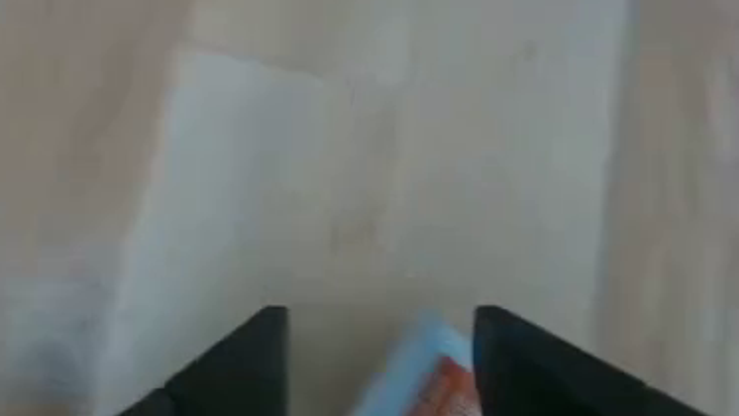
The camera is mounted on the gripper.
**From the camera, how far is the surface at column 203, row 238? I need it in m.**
0.114 m

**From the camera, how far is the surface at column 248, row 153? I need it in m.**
0.119 m

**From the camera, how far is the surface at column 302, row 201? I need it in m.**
0.118 m

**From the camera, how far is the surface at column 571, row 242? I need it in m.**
0.126 m

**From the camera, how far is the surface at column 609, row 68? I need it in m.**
0.136 m

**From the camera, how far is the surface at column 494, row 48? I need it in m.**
0.132 m

